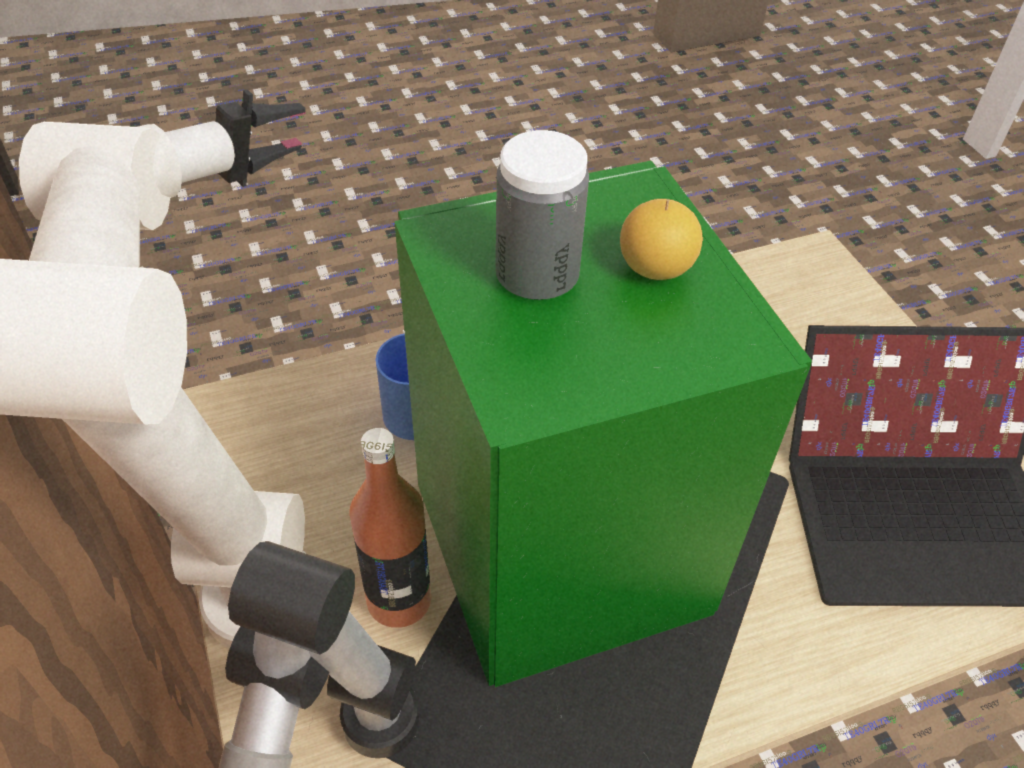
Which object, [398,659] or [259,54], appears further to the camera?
[259,54]

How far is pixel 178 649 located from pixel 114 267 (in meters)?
0.905

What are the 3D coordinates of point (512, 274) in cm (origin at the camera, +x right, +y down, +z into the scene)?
(0.0, -9.4, 81.4)

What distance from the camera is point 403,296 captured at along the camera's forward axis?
3.142 feet

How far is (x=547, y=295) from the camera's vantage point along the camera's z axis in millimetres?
823

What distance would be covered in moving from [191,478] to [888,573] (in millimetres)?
815

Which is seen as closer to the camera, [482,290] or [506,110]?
[482,290]

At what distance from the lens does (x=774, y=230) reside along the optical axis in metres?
3.053

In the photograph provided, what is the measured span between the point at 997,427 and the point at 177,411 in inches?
40.25

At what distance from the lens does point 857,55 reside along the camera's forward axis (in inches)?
148.84

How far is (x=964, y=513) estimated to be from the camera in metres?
1.198

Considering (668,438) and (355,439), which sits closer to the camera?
(668,438)

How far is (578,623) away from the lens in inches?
39.42

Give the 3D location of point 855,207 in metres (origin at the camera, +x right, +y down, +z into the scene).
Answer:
(1.133, -0.582, 3.140)

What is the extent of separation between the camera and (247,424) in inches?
50.56

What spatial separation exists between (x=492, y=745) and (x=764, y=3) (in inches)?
136.95

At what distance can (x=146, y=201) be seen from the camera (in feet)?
3.157
